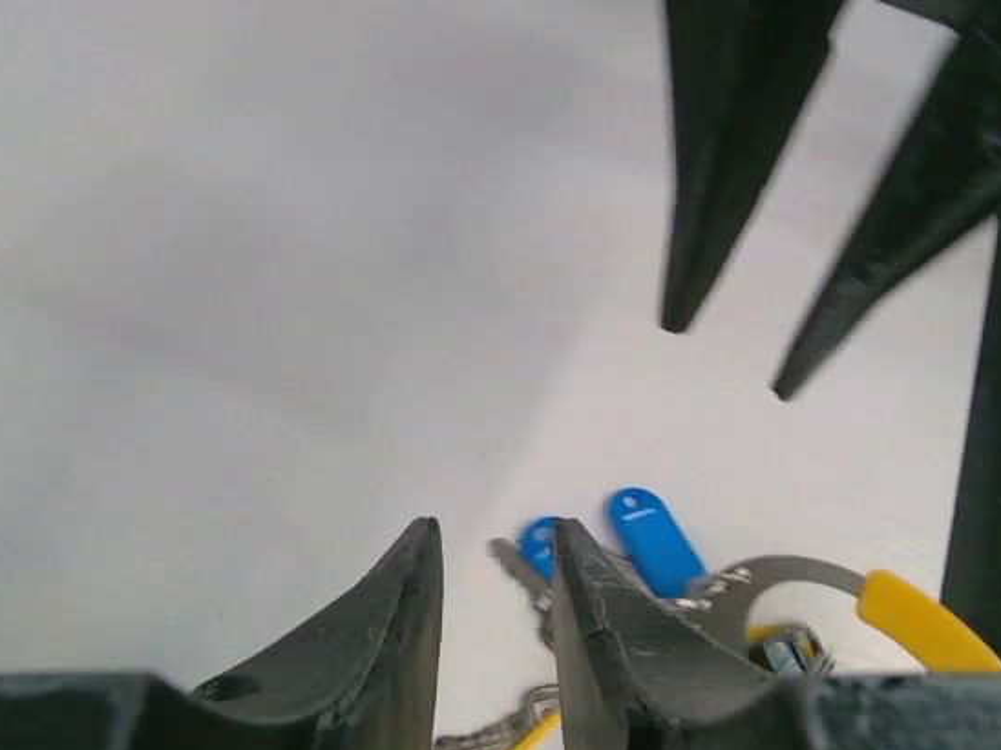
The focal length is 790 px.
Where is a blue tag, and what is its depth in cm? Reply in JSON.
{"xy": [660, 537], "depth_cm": 28.6}
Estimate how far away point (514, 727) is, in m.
0.253
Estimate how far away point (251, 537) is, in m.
0.279
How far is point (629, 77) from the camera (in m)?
0.428
